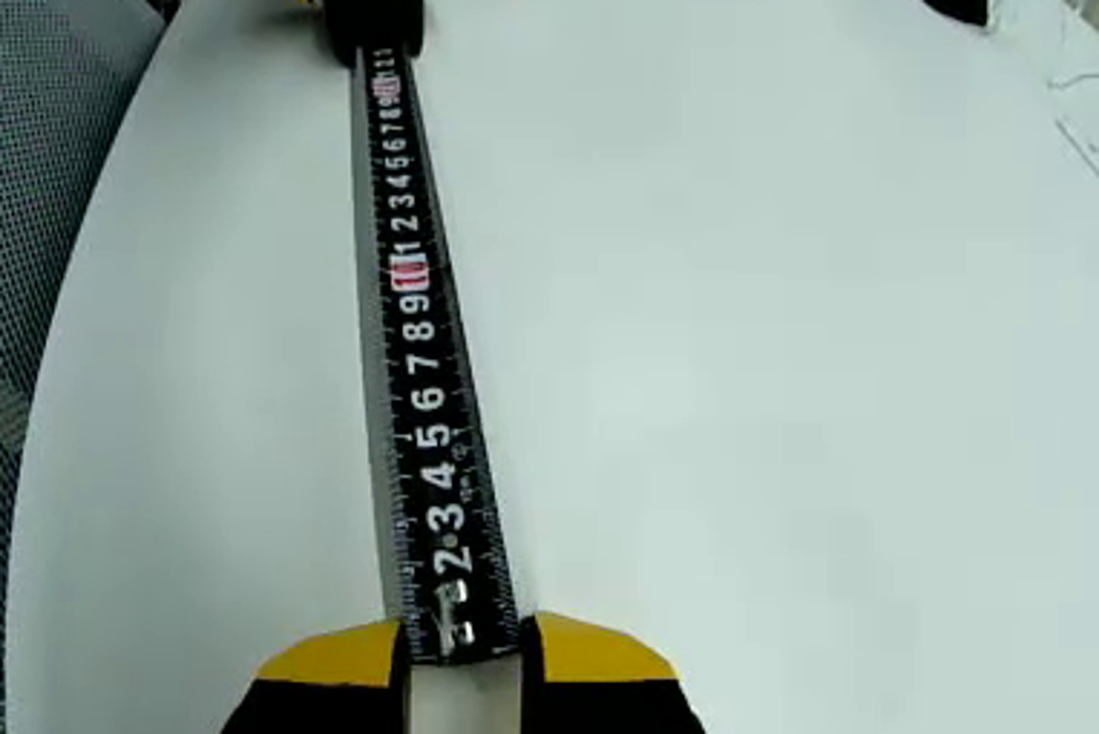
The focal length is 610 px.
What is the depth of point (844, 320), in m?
0.171
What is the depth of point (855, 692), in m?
0.109
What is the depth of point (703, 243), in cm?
19.0
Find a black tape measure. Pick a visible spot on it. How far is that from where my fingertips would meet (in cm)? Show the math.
Where the fingertips would meet: pixel (484, 594), depth ~ 12.5 cm
Black tape measure: pixel (455, 603), depth ~ 11.8 cm
Ahead = object depth - fingertip depth = 11.8 - 12.5 = -0.7 cm
Right of the fingertips ~ -0.6 cm
Down from the fingertips ~ -0.2 cm
Straight-line distance = sqrt(ahead**2 + right**2 + down**2) = sqrt((-0.7)**2 + (-0.6)**2 + (-0.2)**2) = 0.9 cm
